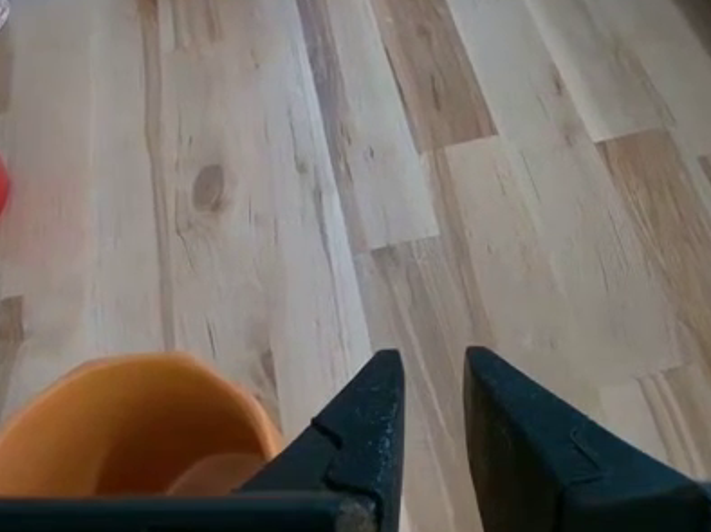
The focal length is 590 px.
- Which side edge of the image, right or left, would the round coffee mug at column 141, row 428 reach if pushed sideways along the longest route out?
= right
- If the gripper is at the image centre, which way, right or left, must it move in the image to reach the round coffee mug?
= left
